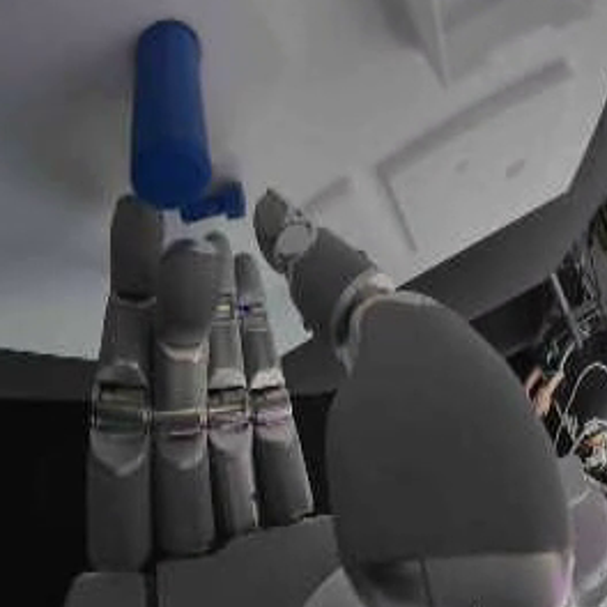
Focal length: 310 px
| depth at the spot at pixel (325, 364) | 0.512 m |
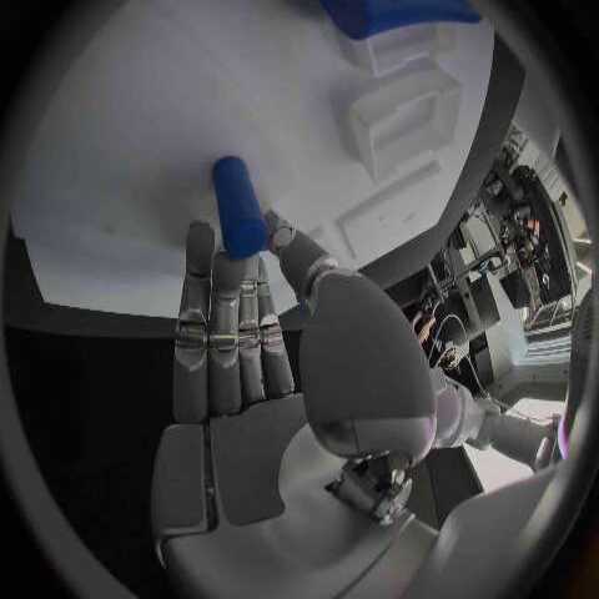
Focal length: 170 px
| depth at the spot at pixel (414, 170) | 0.111 m |
